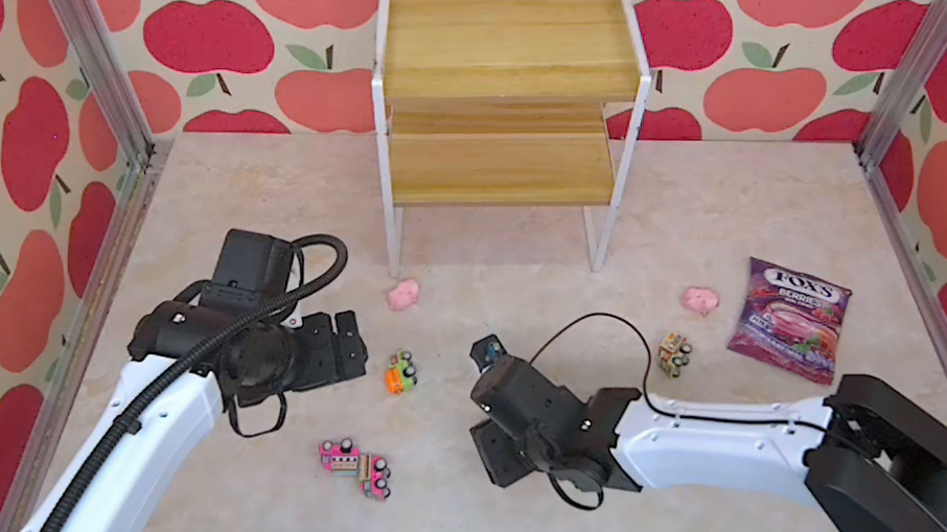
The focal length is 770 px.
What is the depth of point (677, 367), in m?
0.965
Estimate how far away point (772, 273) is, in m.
1.052
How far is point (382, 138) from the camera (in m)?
0.858
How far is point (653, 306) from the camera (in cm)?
104.6
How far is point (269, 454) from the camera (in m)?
0.911
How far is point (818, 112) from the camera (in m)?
1.226
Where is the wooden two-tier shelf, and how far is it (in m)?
(488, 97), 0.819 m
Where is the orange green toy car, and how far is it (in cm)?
(400, 375), 95.2 cm
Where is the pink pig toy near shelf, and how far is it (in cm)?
(403, 297), 102.9 cm
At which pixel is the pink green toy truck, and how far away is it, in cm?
(374, 470), 87.4 cm
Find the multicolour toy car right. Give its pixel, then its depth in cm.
(673, 351), 97.0 cm
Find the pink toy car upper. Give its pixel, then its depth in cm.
(341, 458), 88.3 cm
